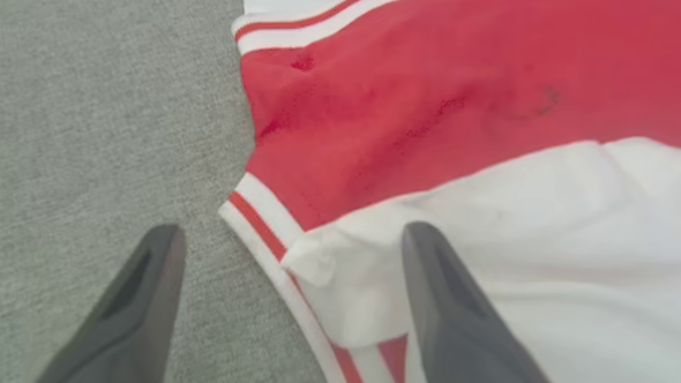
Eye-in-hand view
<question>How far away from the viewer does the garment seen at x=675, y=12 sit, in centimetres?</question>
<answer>20.7 cm.</answer>
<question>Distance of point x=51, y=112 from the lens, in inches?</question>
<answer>7.7 in.</answer>
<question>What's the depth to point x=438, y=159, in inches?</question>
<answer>6.7 in.</answer>
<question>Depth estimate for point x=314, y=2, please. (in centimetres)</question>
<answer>21.5 cm.</answer>
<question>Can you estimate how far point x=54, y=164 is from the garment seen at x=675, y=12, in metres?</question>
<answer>0.224 m.</answer>
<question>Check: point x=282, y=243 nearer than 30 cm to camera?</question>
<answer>Yes.</answer>
